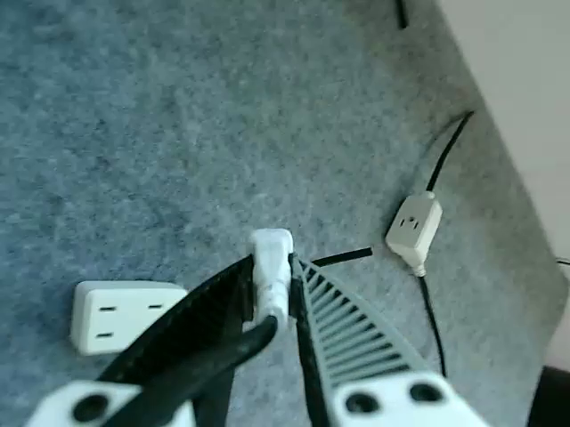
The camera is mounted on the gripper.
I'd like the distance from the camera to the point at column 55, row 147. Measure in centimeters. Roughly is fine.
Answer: 18 cm
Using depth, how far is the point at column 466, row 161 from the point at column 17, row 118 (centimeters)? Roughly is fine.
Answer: 38 cm
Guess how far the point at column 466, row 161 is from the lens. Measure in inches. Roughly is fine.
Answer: 16 in
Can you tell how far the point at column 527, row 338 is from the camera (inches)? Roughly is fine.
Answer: 21 in
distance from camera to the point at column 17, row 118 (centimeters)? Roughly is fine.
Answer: 17 cm
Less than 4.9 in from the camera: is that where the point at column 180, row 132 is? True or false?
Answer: false
